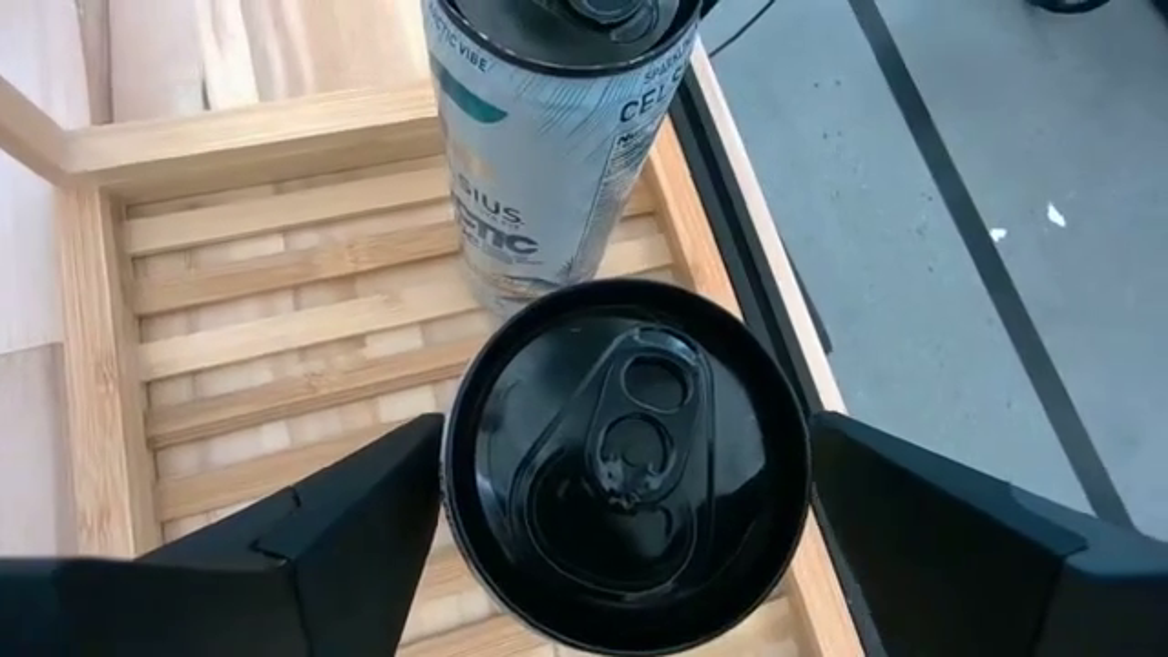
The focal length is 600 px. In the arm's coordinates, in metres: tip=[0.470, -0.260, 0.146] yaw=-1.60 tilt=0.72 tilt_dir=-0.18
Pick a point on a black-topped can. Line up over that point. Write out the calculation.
Black-topped can: at (626, 479)
Going straight down, the gripper lands at: (636, 434)
Gap right in the picture ≈ -0.004 m
Gap up in the picture ≈ -0.009 m
Picture right, in the arm's axes = (cos(yaw), sin(yaw)) = (cos(-1.60), sin(-1.60)) = (-0.029, -1.000)
Picture up, in the arm's axes = (-sin(yaw), cos(yaw)) = (1.000, -0.029)
Move = gap right × picture right + gap up × picture up = -0.004 × (-0.029, -1.000) + (-0.009) × (1.000, -0.029) = (-0.009, 0.004) m
Target = tip + move = (0.470, -0.260) + (-0.009, 0.004) = (0.461, -0.256) m
Distance to move = √((-0.009)² + 0.004²) = 0.010 m
Lined up to begin with (within 0.02 m)? 0.010 < 0.02, so yes
